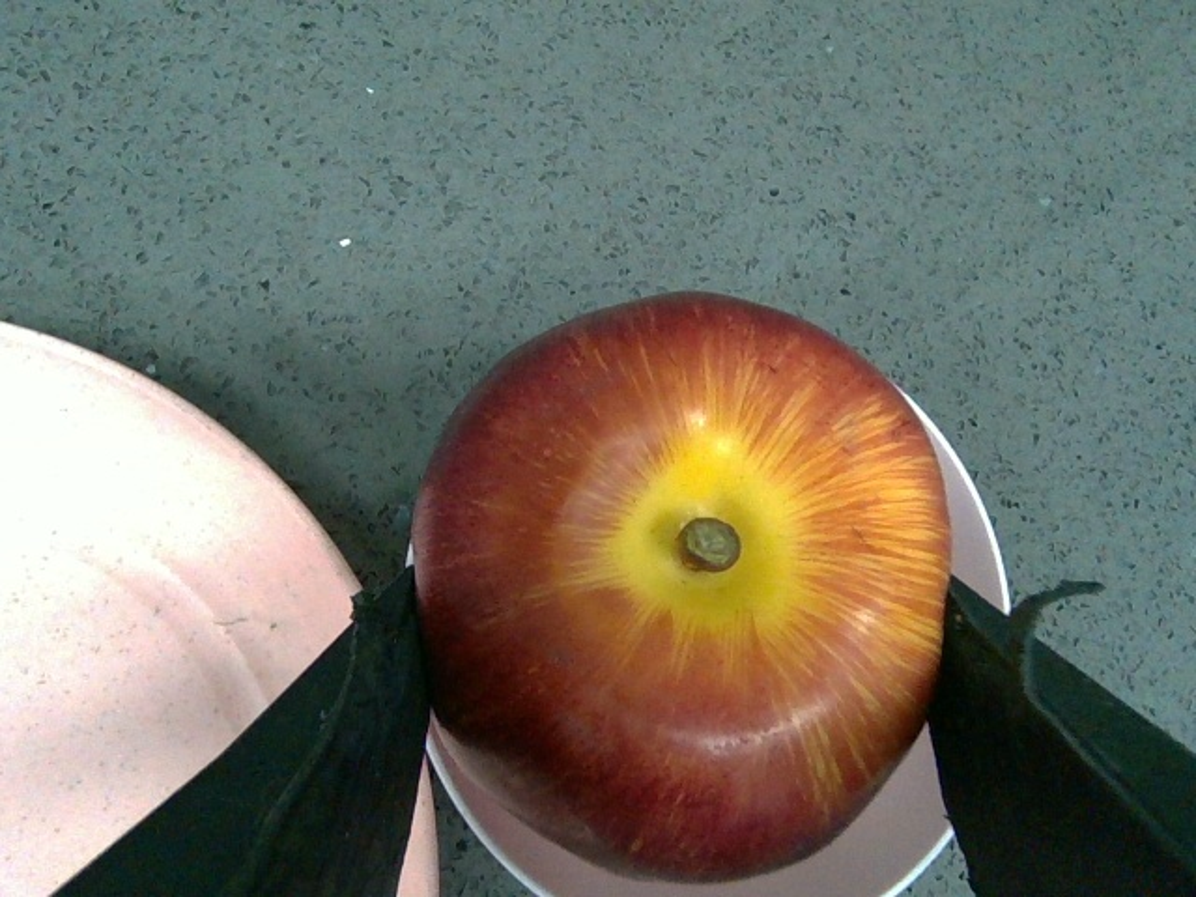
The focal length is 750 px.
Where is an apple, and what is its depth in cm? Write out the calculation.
Position in the image: (683, 533)
Opposite edges: (417, 586), (946, 586)
Size in the image = 946 - 417 = 529 px
Actual size ~ 6.2 cm
Distance = focal length * actual size / size in the image = 750 * 6.2 / 529 = 8.8 cm
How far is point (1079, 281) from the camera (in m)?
0.23
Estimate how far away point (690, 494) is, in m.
0.09
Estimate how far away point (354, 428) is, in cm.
17.7
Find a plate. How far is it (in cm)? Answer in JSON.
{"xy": [172, 583], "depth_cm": 15.4}
